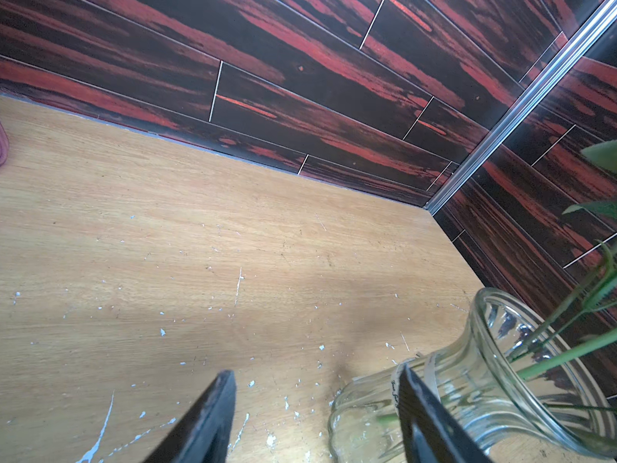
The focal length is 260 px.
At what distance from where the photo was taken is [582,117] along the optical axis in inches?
23.60

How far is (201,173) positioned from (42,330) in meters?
0.304

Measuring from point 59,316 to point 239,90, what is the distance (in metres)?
0.406

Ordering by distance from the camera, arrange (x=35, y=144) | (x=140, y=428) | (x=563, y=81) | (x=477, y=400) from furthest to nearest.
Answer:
(x=563, y=81) > (x=35, y=144) > (x=140, y=428) > (x=477, y=400)

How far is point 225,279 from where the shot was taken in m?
0.347

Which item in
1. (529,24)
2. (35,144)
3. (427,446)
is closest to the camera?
(427,446)

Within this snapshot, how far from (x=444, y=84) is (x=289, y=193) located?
0.425m

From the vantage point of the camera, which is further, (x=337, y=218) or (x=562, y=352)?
(x=337, y=218)

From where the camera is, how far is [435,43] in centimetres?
51.8

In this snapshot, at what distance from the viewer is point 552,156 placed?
638mm

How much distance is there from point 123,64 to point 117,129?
9.9 centimetres

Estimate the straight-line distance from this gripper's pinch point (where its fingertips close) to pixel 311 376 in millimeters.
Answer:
243

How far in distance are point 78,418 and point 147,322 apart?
0.083m

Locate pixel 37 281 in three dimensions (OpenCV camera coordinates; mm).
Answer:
(-263, 45, 253)

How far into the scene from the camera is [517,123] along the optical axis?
0.710 meters

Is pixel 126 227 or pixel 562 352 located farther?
pixel 126 227

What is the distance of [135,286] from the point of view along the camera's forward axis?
0.290 metres

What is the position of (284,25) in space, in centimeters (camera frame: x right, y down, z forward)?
(-3.9, -31.5, 42.7)

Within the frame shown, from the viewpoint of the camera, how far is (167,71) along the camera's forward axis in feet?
1.396

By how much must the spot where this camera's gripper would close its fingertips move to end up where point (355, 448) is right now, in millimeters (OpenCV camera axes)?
(44, 144, 151)

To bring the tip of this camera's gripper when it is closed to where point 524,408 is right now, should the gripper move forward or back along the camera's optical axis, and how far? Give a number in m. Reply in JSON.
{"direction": "forward", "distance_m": 0.043}

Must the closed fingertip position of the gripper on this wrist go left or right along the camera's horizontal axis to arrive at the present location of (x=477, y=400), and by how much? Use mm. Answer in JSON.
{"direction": "right", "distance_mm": 104}

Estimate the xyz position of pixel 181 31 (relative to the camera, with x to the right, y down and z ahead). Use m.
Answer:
(-0.192, -0.283, 0.396)

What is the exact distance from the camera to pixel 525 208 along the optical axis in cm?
67.2

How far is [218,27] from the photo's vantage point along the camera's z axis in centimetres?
40.5

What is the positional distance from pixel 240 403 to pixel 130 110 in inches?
18.36

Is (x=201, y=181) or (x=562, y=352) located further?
(x=201, y=181)
